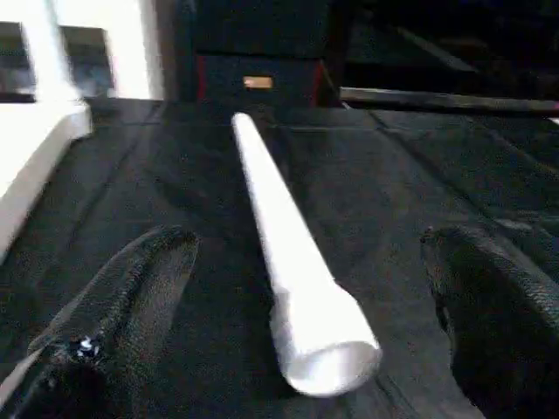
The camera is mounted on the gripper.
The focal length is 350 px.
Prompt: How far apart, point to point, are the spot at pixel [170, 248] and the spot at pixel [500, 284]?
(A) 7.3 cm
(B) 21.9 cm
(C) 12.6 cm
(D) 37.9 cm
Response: (A) 7.3 cm

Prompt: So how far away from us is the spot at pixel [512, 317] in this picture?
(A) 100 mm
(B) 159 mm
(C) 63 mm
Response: (C) 63 mm

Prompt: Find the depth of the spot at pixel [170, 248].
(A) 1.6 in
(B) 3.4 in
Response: (B) 3.4 in

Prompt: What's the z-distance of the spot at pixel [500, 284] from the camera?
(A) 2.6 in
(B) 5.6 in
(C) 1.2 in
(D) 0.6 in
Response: (A) 2.6 in

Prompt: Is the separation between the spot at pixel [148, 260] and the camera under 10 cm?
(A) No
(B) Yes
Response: (B) Yes

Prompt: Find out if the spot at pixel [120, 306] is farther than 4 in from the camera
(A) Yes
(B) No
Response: (B) No

